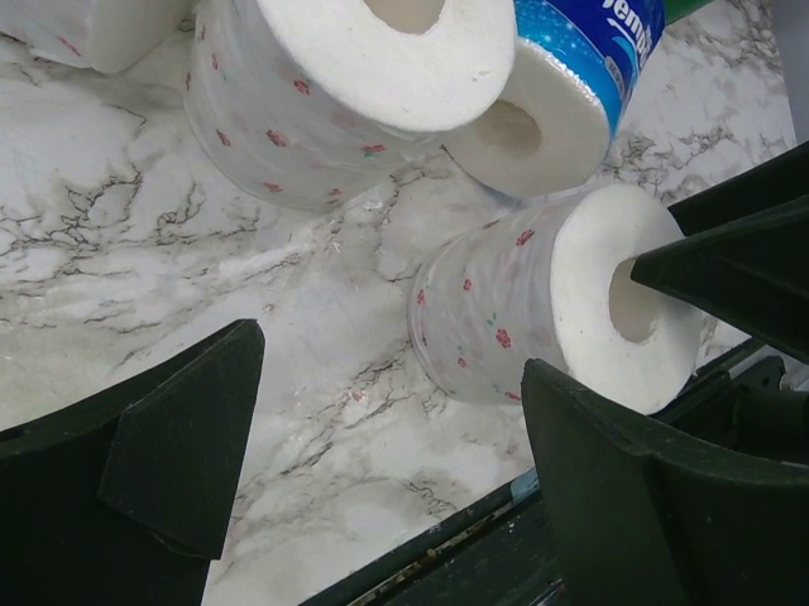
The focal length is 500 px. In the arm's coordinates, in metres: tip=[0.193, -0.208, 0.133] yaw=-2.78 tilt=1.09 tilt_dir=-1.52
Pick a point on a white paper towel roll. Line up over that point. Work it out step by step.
White paper towel roll: pixel (535, 284)
Where the gripper would land: (275, 373)
Gap right in the image ≈ 0.075 m
Gap up in the image ≈ 0.036 m
Image right, in the arm's axes = (cos(yaw), sin(yaw)) = (cos(-2.78), sin(-2.78)) = (-0.935, -0.354)
Image up, in the arm's axes = (-sin(yaw), cos(yaw)) = (0.354, -0.935)
Move = gap right × image right + gap up × image up = 0.075 × (-0.935, -0.354) + 0.036 × (0.354, -0.935) = (-0.057, -0.060) m
Target = tip + move = (0.193, -0.208) + (-0.057, -0.060) = (0.136, -0.268) m
Length of the move = √((-0.057)² + (-0.060)²) = 0.083 m
Lined up before moving (within 0.02 m)? 0.083 ≥ 0.02, so no
